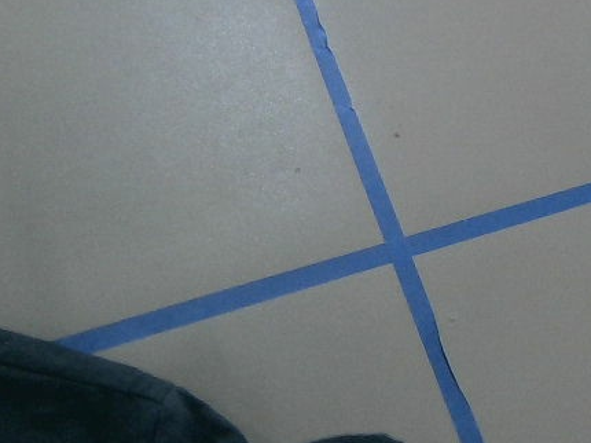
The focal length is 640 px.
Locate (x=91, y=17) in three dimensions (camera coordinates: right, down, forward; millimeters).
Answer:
(-106, -106, 329)

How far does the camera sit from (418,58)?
339 millimetres

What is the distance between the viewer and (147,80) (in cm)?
31.9

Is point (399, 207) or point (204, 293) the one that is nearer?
point (204, 293)

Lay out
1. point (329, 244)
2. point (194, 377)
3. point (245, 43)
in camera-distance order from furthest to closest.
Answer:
point (245, 43) → point (329, 244) → point (194, 377)

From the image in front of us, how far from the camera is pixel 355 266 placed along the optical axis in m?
0.29

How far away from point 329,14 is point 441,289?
0.16 meters

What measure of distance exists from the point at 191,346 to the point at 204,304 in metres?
0.02

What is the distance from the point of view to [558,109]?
1.100 ft

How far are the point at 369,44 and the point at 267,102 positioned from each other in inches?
2.64

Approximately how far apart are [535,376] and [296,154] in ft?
0.49

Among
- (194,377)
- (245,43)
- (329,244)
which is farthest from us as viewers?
(245,43)

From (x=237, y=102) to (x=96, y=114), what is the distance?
0.07 meters

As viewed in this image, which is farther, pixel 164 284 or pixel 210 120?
pixel 210 120

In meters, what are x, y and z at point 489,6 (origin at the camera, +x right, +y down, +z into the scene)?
(0.112, -0.124, 0.356)

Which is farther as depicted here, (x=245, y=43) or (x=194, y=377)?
(x=245, y=43)

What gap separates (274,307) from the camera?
0.28 meters

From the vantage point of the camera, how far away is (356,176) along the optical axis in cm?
31.1

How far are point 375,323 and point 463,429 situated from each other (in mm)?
58

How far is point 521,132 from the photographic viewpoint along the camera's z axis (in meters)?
0.33

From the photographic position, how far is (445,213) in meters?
0.31

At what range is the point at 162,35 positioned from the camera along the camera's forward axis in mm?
329

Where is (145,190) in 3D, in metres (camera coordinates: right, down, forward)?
(-0.070, -0.015, 0.299)
